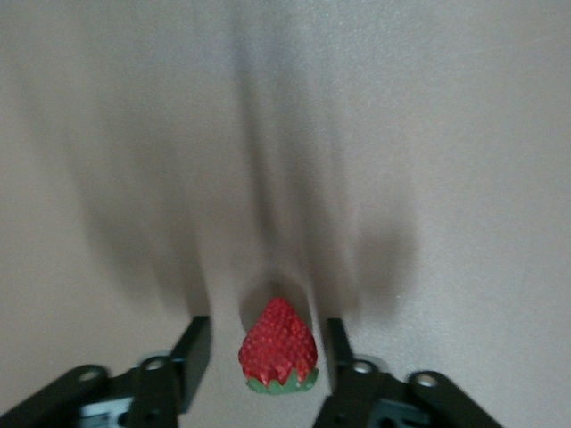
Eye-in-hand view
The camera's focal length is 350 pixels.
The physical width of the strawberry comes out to 0.029 m.
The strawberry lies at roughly 0.128 m from the camera.
